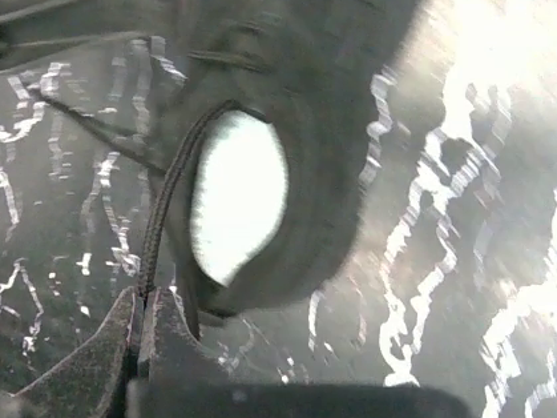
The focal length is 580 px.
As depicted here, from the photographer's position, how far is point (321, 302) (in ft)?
1.13

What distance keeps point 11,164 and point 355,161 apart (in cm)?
23.7

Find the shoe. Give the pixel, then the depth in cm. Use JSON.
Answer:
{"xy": [317, 68], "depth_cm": 23.5}

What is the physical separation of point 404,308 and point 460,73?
0.12 m

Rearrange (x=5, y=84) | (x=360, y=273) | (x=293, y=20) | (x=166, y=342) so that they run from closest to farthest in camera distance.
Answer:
(x=166, y=342) → (x=293, y=20) → (x=360, y=273) → (x=5, y=84)

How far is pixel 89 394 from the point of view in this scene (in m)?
0.08

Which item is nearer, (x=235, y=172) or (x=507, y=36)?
(x=235, y=172)

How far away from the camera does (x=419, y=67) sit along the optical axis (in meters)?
0.31

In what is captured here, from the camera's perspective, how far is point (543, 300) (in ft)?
1.03

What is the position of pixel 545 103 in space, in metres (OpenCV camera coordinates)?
(0.123, -0.049, 0.297)

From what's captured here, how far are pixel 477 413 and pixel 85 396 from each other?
0.988 ft

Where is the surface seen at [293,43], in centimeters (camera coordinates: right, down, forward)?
(0.5, -6.3, 22.7)

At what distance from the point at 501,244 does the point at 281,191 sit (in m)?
0.13

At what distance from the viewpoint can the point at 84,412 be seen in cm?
7.0

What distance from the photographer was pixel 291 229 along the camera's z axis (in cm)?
24.9

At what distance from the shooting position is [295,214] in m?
0.25

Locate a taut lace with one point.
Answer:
(157, 214)

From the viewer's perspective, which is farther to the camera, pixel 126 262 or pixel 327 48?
pixel 126 262

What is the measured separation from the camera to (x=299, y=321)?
0.35 metres
